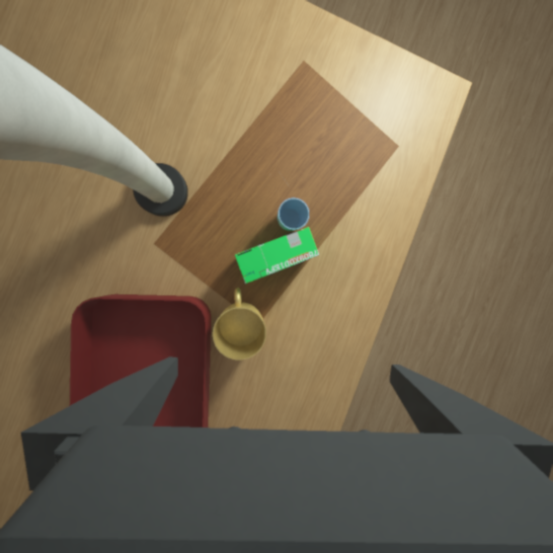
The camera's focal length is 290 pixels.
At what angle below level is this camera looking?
about 84°
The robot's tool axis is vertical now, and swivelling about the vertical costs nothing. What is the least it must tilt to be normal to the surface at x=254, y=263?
about 0°
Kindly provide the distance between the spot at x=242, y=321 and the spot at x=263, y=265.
about 13.0cm
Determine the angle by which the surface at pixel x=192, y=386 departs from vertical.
about 90°
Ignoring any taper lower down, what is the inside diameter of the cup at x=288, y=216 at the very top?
about 5.0cm
